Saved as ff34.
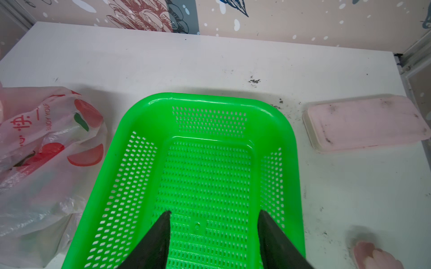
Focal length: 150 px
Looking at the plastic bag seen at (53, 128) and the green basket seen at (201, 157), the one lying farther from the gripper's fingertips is the plastic bag.
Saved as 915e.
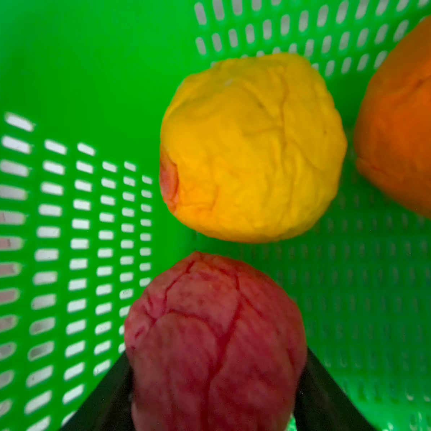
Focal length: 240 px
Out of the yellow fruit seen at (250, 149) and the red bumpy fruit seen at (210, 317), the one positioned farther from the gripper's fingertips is the yellow fruit.
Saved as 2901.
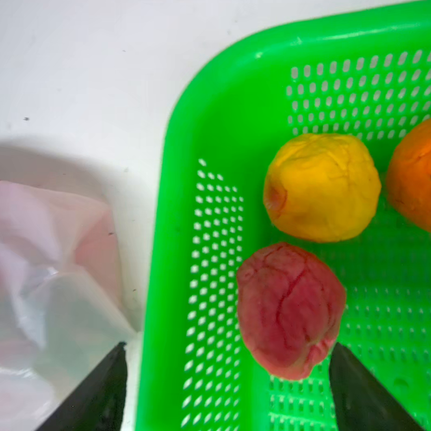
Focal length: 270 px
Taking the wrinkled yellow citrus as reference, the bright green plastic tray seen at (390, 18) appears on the right side in the photo.
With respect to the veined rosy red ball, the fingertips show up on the left side of the frame.
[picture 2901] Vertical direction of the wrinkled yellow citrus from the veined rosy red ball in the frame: up
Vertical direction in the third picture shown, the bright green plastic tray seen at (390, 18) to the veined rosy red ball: down.
